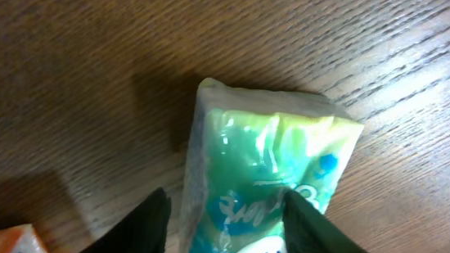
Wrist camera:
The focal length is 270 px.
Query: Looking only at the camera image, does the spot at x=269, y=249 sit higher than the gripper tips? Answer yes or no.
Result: no
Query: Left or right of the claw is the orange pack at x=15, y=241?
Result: left
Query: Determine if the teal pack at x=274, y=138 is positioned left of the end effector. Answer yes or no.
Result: no
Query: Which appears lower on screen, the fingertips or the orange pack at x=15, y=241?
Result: the orange pack at x=15, y=241
